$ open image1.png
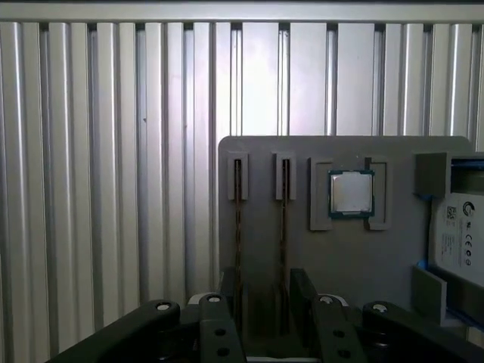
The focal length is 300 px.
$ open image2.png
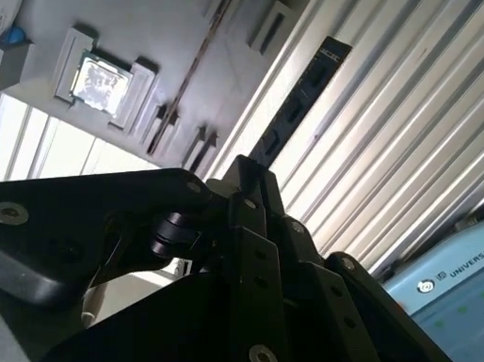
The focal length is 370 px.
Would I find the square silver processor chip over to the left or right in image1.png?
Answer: right
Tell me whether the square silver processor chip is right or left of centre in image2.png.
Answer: left
